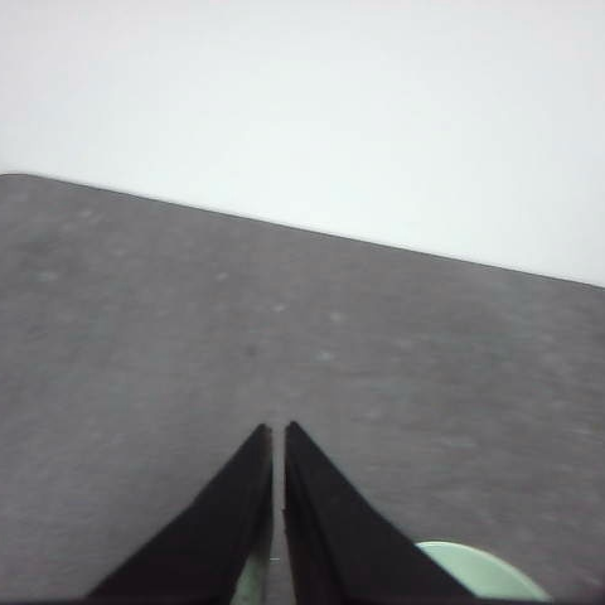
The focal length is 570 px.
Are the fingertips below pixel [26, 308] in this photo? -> Yes.
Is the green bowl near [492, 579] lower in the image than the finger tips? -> Yes.
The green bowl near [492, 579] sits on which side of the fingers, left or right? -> Right.
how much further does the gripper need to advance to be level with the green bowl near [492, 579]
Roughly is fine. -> 17 cm.
